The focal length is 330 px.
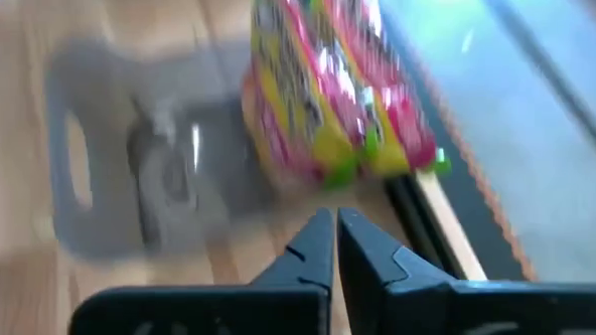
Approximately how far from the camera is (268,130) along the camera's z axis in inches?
8.14

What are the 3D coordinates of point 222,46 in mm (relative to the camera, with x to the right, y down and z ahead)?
(-69, -112, 302)

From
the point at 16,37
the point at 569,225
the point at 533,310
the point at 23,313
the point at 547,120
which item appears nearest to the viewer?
the point at 533,310

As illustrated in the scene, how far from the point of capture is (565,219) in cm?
114.0

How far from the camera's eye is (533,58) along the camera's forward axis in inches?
55.78

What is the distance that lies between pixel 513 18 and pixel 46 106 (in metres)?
1.866

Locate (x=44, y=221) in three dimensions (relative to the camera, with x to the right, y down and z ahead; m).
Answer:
(-0.178, 0.038, 0.233)

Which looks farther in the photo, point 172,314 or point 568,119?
point 568,119

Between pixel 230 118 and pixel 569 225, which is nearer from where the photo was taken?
pixel 230 118

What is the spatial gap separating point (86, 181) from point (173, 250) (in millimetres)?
87

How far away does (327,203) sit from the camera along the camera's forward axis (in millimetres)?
250

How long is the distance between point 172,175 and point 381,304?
0.222 meters

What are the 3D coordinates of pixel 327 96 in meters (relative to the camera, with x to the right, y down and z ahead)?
(0.014, -0.034, 0.153)

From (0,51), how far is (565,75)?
183.1 cm

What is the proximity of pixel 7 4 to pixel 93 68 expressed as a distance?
4.43 inches

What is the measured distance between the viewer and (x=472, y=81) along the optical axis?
135.0 centimetres

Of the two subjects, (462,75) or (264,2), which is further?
(462,75)

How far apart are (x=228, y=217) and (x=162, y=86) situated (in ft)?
0.431

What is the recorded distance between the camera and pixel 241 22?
1.031ft

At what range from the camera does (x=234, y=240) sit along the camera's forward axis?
0.236 metres

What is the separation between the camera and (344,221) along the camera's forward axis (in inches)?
3.51

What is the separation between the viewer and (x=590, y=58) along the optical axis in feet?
4.708

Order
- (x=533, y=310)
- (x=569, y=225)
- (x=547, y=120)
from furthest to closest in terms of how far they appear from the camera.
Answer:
1. (x=547, y=120)
2. (x=569, y=225)
3. (x=533, y=310)
